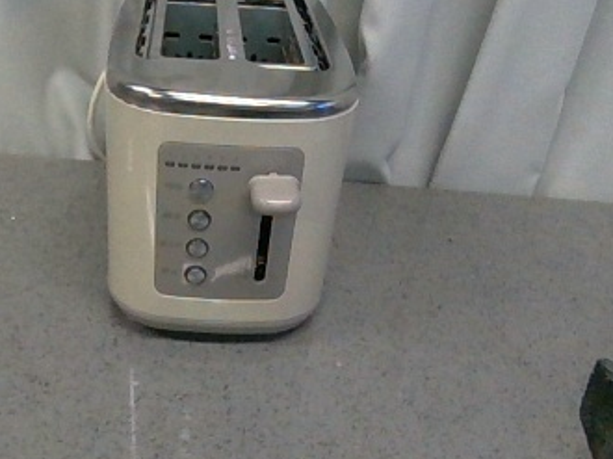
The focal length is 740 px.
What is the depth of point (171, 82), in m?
0.414
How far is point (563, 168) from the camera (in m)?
0.703
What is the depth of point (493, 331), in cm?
54.4
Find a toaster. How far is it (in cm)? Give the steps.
Position in the image: (231, 84)
Endpoints: (106, 156), (344, 156)
Size in the image = 344 - 106 = 238 px
Actual size ≈ 14.2 cm
Depth = focal length · actual size / size in the image = 740 · 14.2 / 238 = 44.2 cm
